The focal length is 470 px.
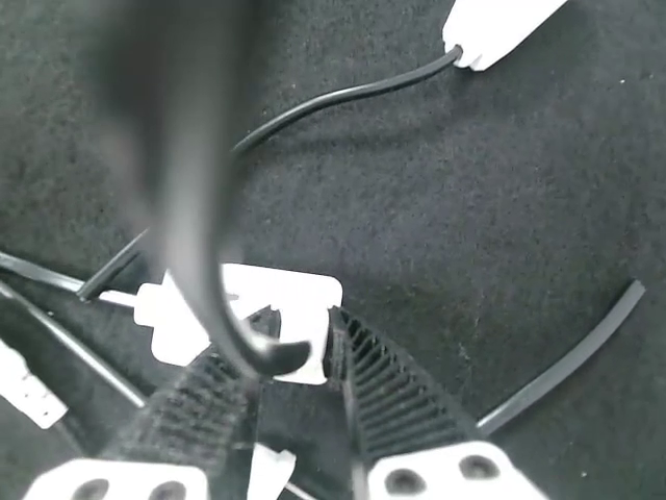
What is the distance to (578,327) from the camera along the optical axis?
144 mm

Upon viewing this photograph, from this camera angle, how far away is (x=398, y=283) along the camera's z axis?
0.457 ft

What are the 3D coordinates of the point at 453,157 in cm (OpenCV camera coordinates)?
(3.7, -2.5, 13.8)

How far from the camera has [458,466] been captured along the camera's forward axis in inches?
2.98

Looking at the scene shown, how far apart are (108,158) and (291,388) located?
0.083 m

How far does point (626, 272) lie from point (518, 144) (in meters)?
0.052

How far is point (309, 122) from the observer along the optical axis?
135 mm

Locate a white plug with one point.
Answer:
(282, 302)

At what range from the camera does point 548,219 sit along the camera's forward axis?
0.464 feet

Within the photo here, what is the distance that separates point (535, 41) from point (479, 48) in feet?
0.057

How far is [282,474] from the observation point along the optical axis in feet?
0.446

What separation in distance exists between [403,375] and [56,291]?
9.8 centimetres

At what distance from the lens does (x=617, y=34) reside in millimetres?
139

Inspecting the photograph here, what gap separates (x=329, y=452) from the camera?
0.141m

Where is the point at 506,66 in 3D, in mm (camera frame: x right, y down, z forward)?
(52, -51, 138)
